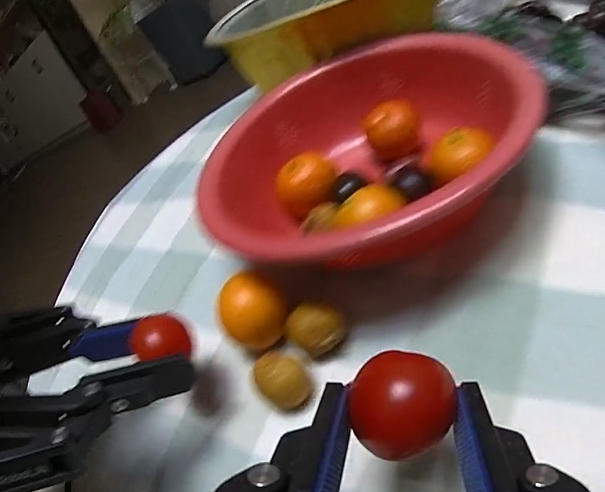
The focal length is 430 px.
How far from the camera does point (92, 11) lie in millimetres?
2408

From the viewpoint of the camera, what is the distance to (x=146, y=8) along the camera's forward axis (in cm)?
226.0

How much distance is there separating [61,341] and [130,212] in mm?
246

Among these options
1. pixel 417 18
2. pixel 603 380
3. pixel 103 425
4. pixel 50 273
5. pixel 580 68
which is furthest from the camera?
pixel 50 273

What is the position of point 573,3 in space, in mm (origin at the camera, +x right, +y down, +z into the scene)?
(230, -235, 289)

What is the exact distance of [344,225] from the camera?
0.206m

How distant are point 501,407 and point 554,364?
0.093 feet

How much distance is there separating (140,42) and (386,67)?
280.4cm

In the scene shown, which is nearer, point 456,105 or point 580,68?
point 580,68

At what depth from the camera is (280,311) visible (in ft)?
0.669

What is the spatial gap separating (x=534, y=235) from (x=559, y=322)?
0.170 ft

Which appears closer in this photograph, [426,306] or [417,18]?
[426,306]

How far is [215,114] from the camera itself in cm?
49.2

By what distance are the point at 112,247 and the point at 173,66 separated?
2388mm

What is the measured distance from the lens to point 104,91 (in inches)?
110.07

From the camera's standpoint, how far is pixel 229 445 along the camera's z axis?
0.626 feet

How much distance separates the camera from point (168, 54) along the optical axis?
7.690ft

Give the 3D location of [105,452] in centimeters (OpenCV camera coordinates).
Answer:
(-13.1, 12.1, 22.7)

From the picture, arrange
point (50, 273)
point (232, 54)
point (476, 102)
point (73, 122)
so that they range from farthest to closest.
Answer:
1. point (73, 122)
2. point (50, 273)
3. point (232, 54)
4. point (476, 102)

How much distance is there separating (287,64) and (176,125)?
1.933 metres

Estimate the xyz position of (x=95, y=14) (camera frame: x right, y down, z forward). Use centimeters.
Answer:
(-152.6, -159.7, 242.6)

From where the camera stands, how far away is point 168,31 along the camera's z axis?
219.2 centimetres

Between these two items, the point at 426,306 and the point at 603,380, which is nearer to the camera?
the point at 603,380
